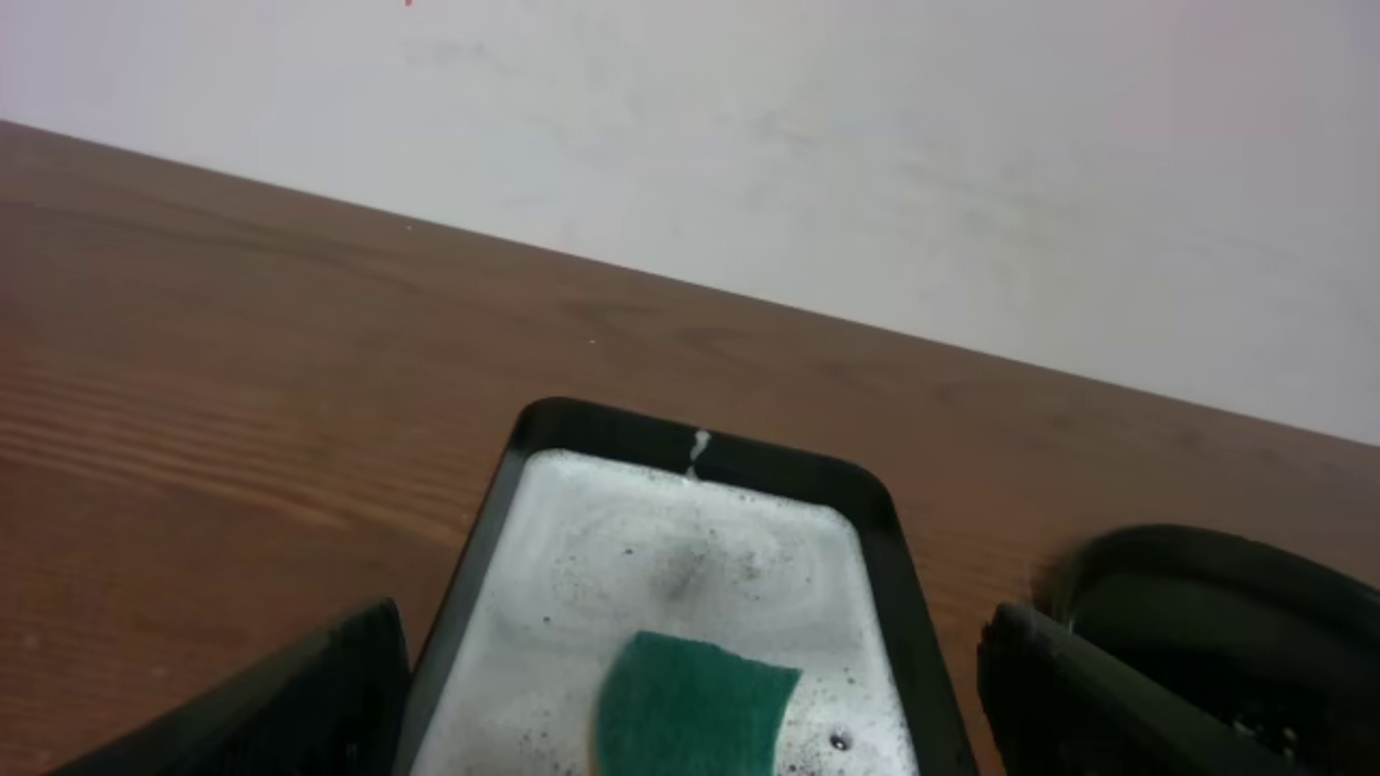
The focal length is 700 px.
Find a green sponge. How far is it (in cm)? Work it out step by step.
Position in the image: (693, 701)
Endpoints: (598, 698), (776, 732)
Apparent size = √((776 - 598)² + (732 - 698)²) = 181 px
True size ≈ 6.0 cm
Depth = focal length · true size / apparent size = 700 · 6.0 / 181 = 23.2 cm
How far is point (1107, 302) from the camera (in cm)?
61.7
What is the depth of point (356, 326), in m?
0.421
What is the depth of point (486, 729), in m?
0.229
